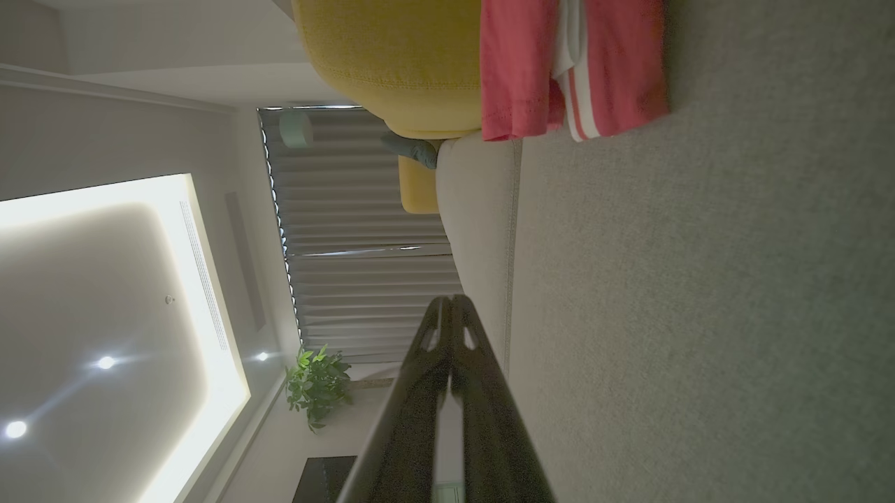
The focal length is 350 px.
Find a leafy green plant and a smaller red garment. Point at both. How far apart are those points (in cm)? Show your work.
Leafy green plant: at (318, 379), depth ≈ 355.4 cm
Smaller red garment: at (613, 93), depth ≈ 15.1 cm
Gap in the image plane ≈ 180.4 cm
Depth gap = 355.4 - 15.1 = 340.3 cm
Distance = sqrt(gap in the image plane^2 + depth gap^2) = sqrt(180.4^2 + 340.3^2) = 385.2 cm
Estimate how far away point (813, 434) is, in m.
0.102
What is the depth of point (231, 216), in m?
3.399
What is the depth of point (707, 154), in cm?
13.2
